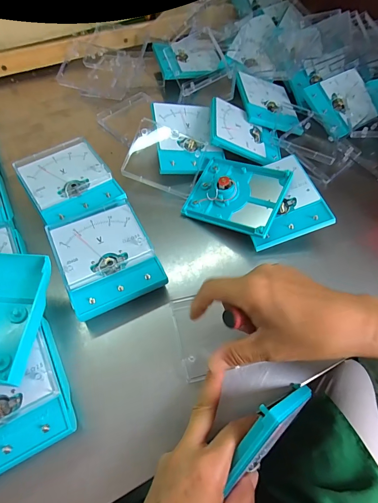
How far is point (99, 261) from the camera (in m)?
0.332
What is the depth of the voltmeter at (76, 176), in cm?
40.6
